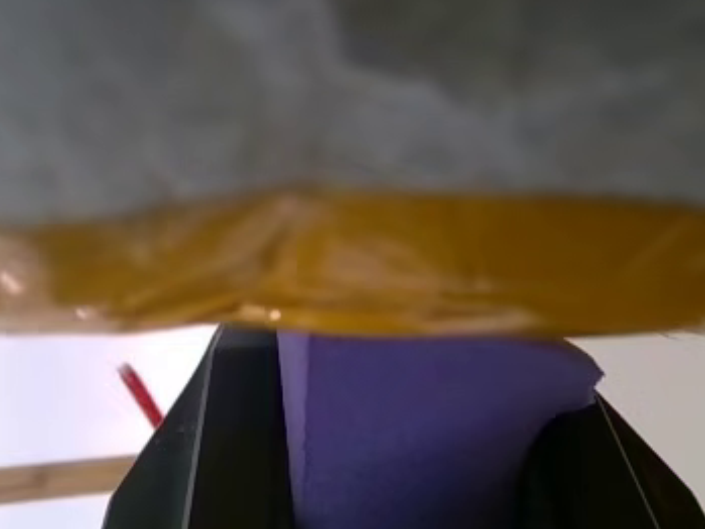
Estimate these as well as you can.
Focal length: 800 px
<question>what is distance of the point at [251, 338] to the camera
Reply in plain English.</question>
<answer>Somewhere near 2.9 inches.</answer>
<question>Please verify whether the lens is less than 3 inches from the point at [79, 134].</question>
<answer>Yes.</answer>
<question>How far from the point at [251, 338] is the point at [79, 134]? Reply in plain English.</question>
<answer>Estimated: 1.0 inches.</answer>
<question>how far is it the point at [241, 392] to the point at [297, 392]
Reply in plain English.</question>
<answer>Around 0.2 inches.</answer>
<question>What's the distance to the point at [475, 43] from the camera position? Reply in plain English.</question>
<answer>Roughly 2.2 inches.</answer>
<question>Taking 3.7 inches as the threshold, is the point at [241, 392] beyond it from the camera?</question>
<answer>No.</answer>
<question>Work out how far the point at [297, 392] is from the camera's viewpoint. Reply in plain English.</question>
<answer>Close to 2.6 inches.</answer>
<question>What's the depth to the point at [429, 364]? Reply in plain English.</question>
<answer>About 2.6 inches from the camera.</answer>
